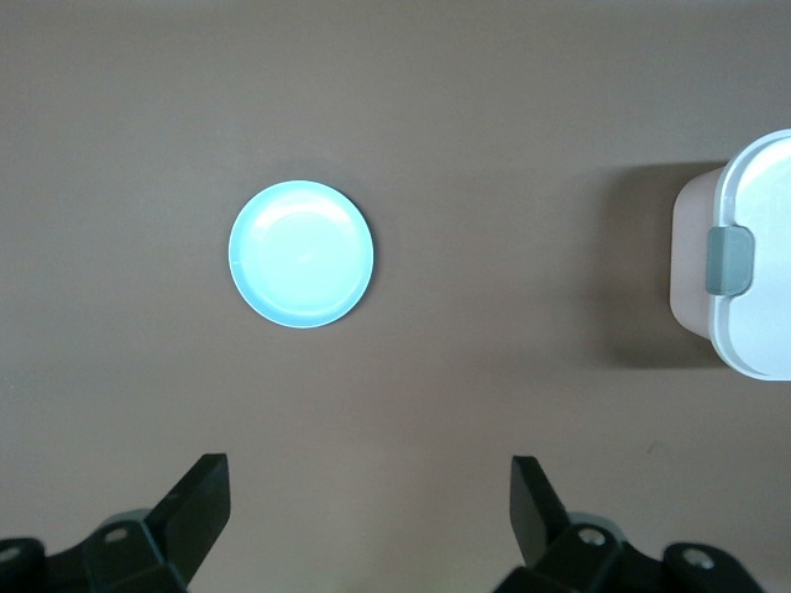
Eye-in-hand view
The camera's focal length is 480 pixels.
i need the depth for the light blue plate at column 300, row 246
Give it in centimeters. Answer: about 61.7 centimeters
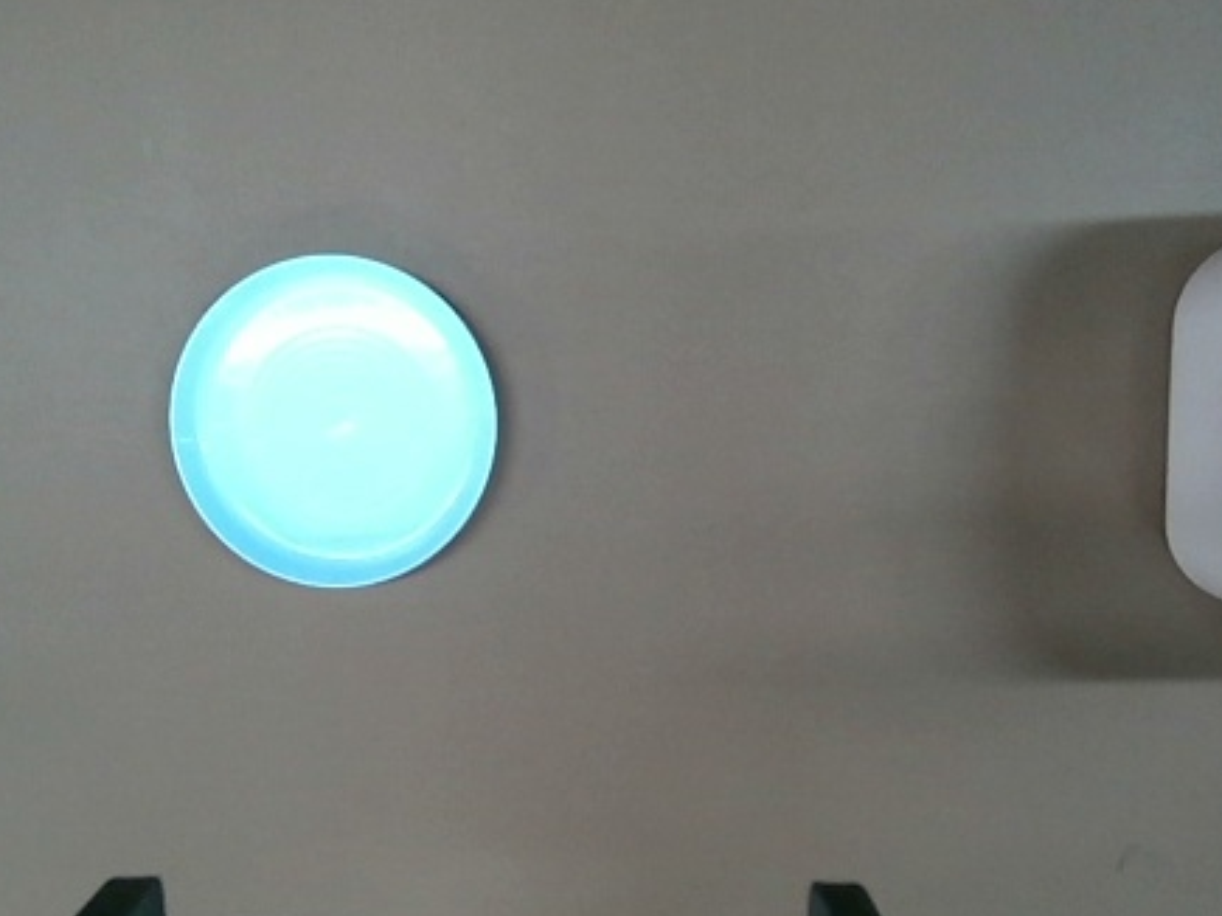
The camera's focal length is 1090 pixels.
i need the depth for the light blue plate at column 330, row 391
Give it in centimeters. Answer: about 62.1 centimeters
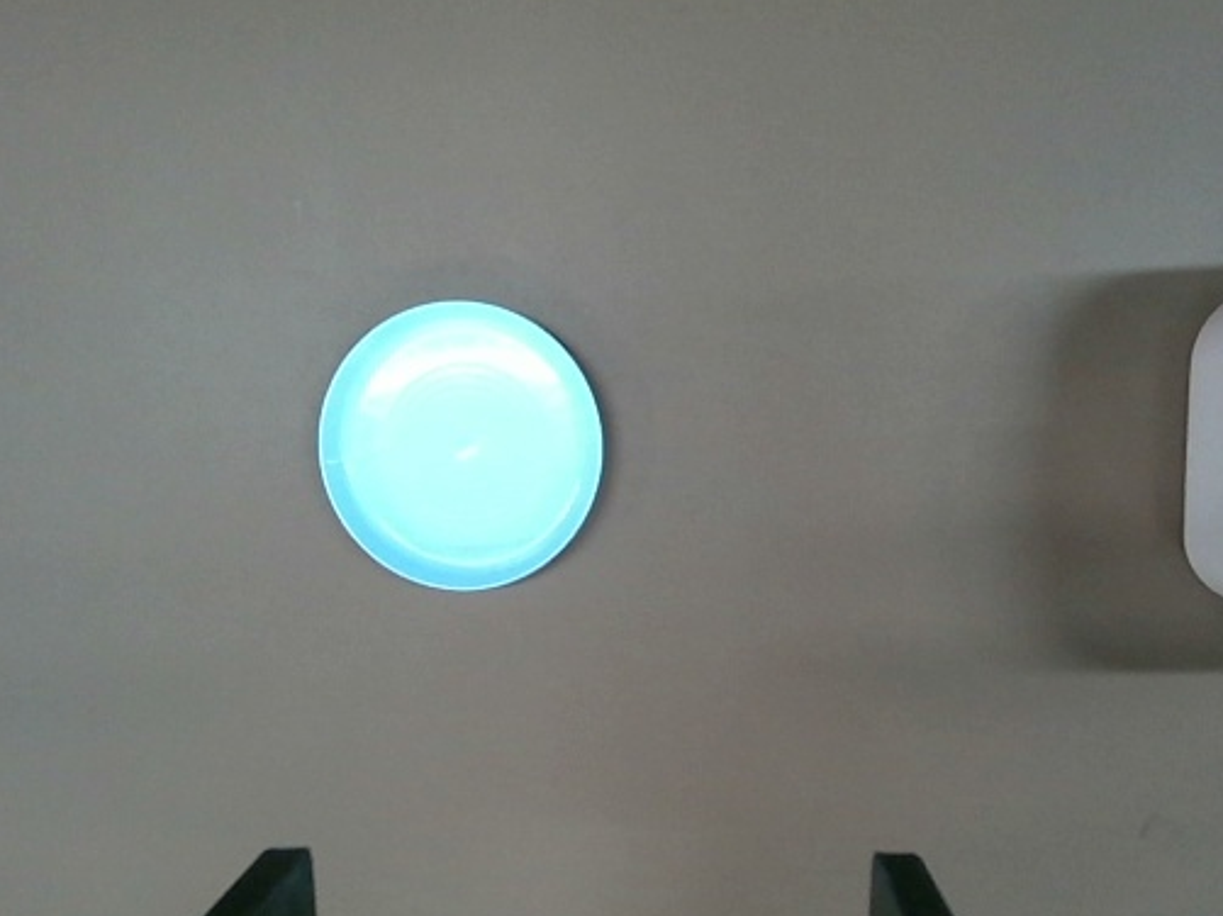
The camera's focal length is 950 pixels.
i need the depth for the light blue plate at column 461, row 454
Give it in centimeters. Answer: about 62.3 centimeters
